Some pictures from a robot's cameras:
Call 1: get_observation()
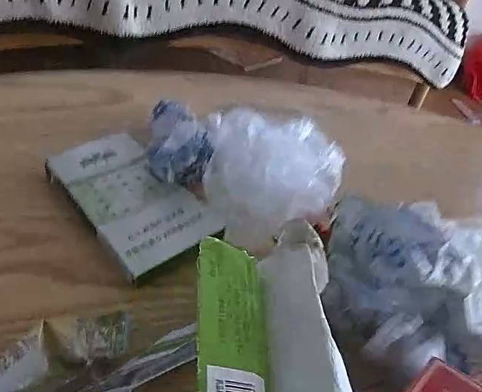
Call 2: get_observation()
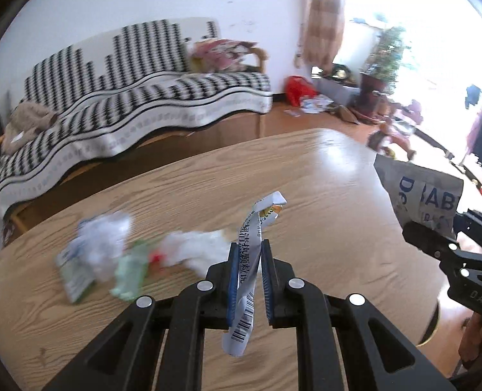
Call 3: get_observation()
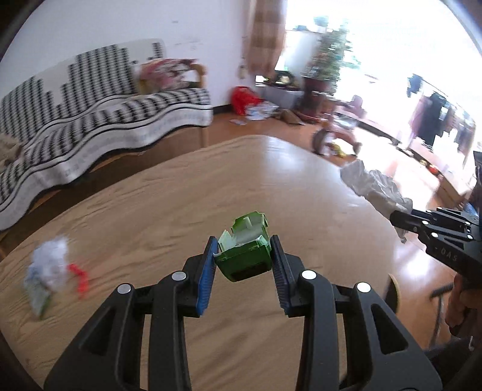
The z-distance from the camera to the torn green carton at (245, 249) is four inches.
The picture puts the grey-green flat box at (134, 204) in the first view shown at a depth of nine inches.
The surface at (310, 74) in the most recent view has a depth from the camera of seventy-three inches.
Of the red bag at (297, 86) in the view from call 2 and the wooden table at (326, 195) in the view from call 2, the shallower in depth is the wooden table.
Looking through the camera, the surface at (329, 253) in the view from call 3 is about eleven inches away.
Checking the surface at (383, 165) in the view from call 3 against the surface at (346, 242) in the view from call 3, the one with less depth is the surface at (346, 242) in the view from call 3.
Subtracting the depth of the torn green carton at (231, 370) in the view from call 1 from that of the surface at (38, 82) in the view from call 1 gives nine inches.
